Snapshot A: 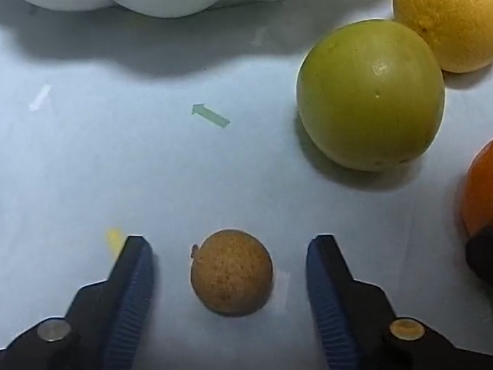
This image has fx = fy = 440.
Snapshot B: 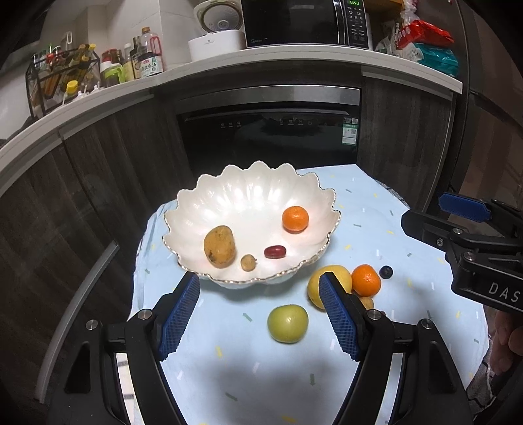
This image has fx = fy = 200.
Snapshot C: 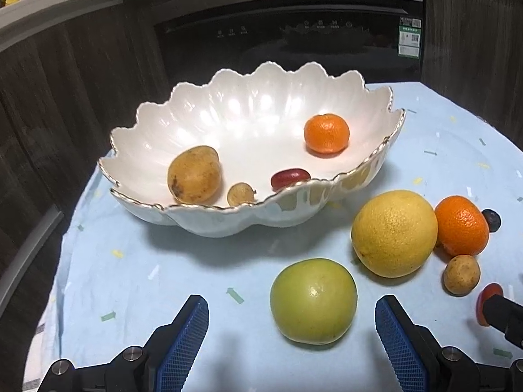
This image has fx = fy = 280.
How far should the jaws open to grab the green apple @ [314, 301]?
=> approx. 4.5 centimetres
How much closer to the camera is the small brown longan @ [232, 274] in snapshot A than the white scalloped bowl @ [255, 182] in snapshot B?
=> 30.5 centimetres
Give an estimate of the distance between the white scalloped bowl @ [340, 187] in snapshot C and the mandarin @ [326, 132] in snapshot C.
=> approx. 10.3 centimetres
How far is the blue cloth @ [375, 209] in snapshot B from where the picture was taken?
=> approx. 36.3 centimetres
